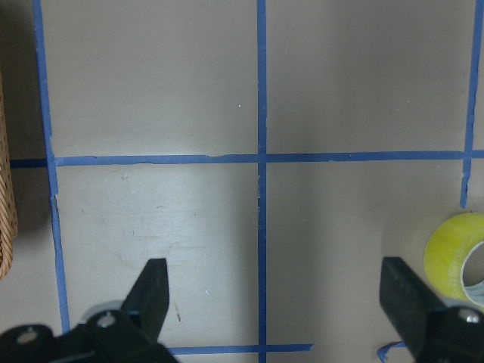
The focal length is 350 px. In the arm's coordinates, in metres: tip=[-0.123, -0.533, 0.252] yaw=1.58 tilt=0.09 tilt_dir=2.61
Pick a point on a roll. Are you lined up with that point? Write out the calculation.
Roll: at (457, 258)
Where the gripper would land: (252, 186)
Offset right in the image ≈ 0.218 m
Offset up in the image ≈ -0.076 m
Image right, in the arm's axes = (cos(yaw), sin(yaw)) = (cos(1.58), sin(1.58)) = (-0.009, 1.000)
Image up, in the arm's axes = (-sin(yaw), cos(yaw)) = (-1.000, -0.009)
Move = offset right × image right + offset up × image up = 0.218 × (-0.009, 1.000) + (-0.076) × (-1.000, -0.009) = (0.074, 0.219) m
New position = tip + move = (-0.123, -0.533) + (0.074, 0.219) = (-0.049, -0.314) m
Length of the move = √(0.074² + 0.219²) = 0.231 m
Lined up (within 0.02 m)? 0.231 ≥ 0.02, so no
